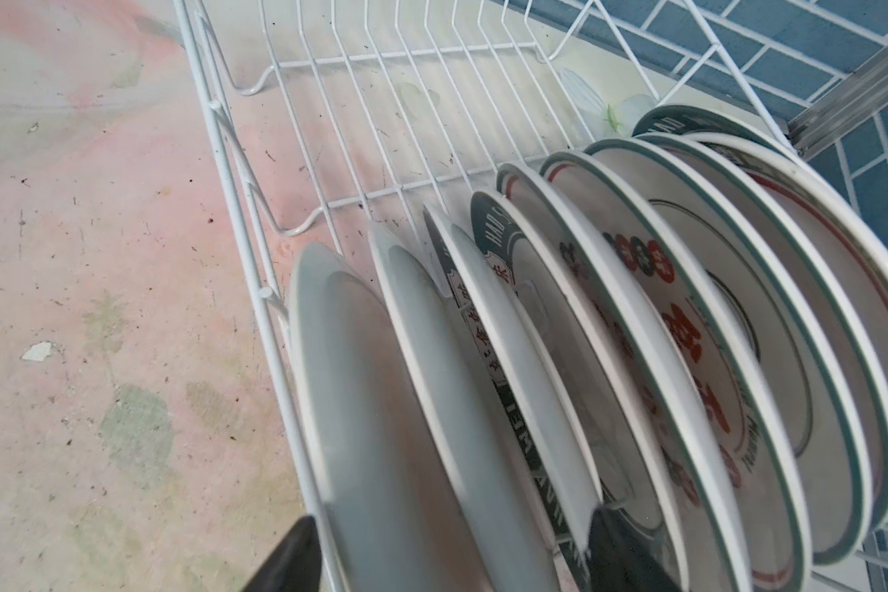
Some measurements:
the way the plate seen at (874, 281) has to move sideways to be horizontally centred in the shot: left.
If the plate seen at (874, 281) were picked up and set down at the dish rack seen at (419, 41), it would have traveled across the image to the left.
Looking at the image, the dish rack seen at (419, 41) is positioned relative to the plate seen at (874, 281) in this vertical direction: up.
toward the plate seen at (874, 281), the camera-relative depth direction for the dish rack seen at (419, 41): closer
